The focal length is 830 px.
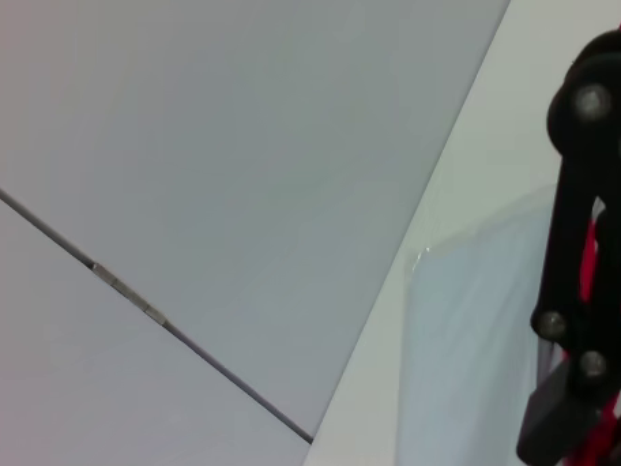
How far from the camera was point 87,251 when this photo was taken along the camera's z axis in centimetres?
36.0

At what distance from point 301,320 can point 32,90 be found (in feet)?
0.602

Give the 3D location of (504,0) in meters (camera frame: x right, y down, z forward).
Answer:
(0.139, -0.166, 0.595)

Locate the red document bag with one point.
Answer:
[462, 406]

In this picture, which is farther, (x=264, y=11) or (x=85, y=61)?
(x=264, y=11)

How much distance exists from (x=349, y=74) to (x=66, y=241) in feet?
0.650

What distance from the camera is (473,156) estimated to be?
0.513 meters

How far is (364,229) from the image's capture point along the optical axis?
0.480 meters

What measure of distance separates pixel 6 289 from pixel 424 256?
0.774ft

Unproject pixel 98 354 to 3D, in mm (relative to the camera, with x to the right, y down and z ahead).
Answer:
(-92, 53, 362)

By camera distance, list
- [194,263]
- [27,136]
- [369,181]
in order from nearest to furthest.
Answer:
[27,136] < [194,263] < [369,181]

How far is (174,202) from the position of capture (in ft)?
1.280

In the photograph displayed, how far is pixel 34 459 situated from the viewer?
34.1cm

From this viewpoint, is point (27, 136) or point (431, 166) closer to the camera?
point (27, 136)

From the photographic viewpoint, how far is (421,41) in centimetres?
52.1

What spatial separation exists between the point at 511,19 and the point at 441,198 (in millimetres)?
162

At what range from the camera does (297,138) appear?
17.49 inches

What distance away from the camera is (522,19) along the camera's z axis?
0.577 meters
